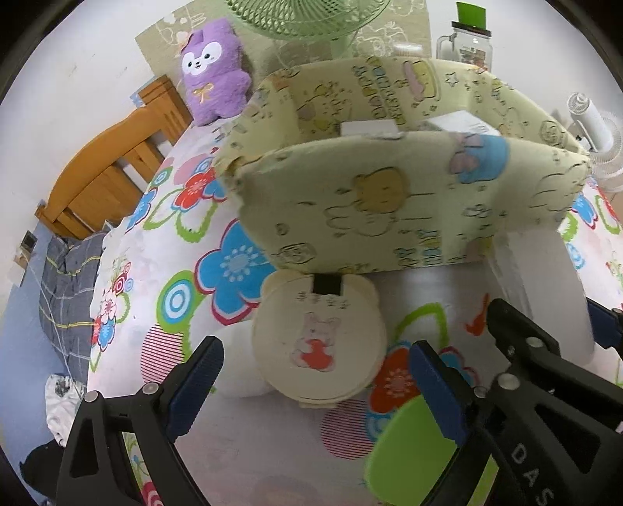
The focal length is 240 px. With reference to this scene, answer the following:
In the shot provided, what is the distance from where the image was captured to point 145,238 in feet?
0.78

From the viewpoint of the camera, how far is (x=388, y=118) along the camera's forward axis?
18.1 cm

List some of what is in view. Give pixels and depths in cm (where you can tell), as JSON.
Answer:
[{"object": "clear box", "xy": [545, 280]}, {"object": "wooden chair", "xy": [109, 179]}, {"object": "round cream case", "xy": [319, 343], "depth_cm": 12.1}, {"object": "green disc", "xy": [409, 455], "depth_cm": 9.3}, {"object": "bin", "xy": [389, 202], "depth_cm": 8.8}]

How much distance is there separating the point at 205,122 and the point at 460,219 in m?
0.47

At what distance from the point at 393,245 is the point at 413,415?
0.09 meters

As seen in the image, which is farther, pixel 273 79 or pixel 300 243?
pixel 273 79

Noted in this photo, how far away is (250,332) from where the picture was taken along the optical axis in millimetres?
136

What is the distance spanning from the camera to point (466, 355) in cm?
11.6

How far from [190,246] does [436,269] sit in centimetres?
21.2

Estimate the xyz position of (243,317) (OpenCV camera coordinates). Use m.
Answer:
(-0.050, 0.032, 0.161)

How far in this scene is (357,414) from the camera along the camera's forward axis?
117mm

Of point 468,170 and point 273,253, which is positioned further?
point 273,253

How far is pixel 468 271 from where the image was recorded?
13.9cm

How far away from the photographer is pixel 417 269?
0.488ft

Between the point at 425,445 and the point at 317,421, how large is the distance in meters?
0.06

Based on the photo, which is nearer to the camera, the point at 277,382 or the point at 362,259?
the point at 277,382

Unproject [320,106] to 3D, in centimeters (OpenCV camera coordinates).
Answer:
(0.5, -14.8, 17.7)

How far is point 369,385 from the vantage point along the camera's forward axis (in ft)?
0.41
